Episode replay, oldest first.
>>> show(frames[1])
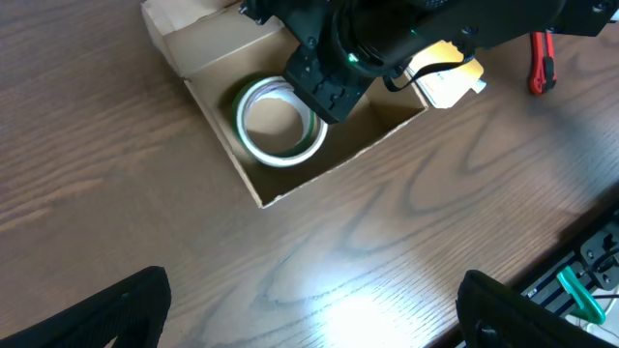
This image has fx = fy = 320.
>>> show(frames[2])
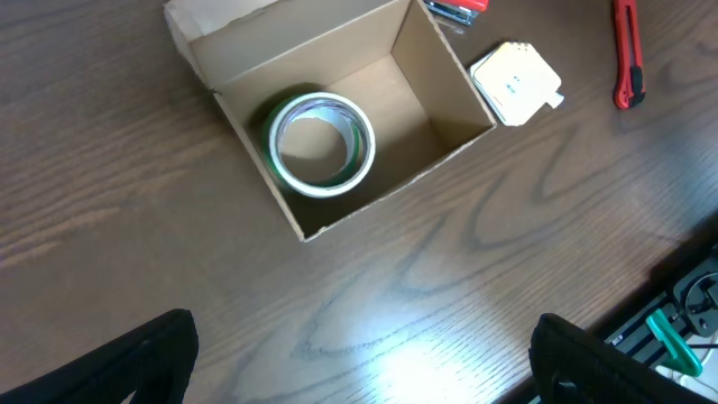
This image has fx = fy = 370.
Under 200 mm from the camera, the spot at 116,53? No
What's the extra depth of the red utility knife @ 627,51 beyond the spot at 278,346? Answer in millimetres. 78 mm
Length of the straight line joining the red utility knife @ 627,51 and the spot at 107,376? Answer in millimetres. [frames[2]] 570 mm
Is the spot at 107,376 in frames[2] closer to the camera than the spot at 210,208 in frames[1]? Yes
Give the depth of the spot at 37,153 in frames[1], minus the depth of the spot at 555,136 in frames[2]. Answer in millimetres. -79 mm
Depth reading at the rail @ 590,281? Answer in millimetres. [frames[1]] 398 mm
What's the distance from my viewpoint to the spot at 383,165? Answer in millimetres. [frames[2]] 393 mm
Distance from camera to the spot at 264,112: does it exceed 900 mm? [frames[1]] No
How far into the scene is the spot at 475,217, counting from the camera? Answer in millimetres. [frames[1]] 412 mm
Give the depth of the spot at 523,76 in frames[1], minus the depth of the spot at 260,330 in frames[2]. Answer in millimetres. 81 mm
